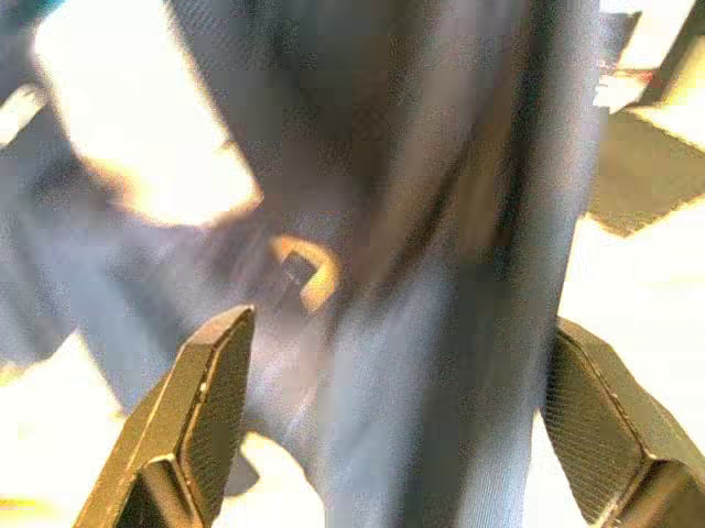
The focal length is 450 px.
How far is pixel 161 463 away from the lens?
67 mm

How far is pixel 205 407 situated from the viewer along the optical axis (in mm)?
78

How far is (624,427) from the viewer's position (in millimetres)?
71

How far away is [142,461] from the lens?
0.219ft

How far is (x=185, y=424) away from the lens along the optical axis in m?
0.073

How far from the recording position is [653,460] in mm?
67

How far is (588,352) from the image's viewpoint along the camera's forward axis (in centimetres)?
7.9

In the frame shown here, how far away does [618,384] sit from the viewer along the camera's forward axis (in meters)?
0.079
